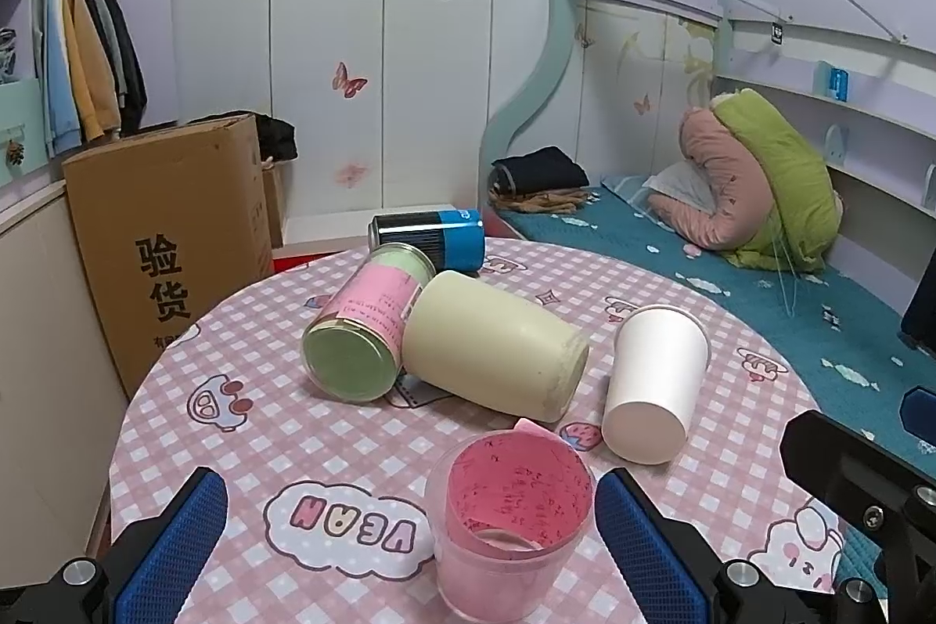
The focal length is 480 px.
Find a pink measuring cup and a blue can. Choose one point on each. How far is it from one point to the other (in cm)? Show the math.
Pink measuring cup: pixel (512, 496), depth ≈ 21.5 cm
Blue can: pixel (447, 235), depth ≈ 46.6 cm
Difference across the image ≈ 17.6 cm
Depth difference = 46.6 - 21.5 = 25.1 cm
Total distance = √(difference across the image² + depth difference²) = √(17.6² + 25.1²) = 30.7 cm
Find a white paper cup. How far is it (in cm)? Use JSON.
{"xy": [660, 344], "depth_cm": 27.1}
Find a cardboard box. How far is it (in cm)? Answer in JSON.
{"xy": [168, 210], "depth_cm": 94.4}
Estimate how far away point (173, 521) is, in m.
0.085
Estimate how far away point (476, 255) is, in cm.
47.8
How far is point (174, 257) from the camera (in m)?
1.005
